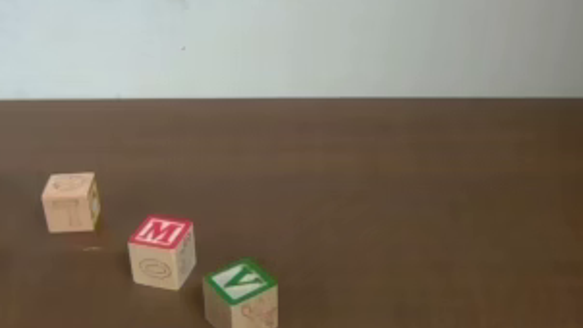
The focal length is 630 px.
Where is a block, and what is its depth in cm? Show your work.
Location: (165, 242)
Edges: (161, 217), (161, 286)
Apparent span = 286 - 217 = 69 px
True span ~ 4.2 cm
Depth = focal length * true span / apparent span = 630 * 4.2 / 69 = 38.3 cm
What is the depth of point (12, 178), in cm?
49.7
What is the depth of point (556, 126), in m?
0.572
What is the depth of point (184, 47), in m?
0.603
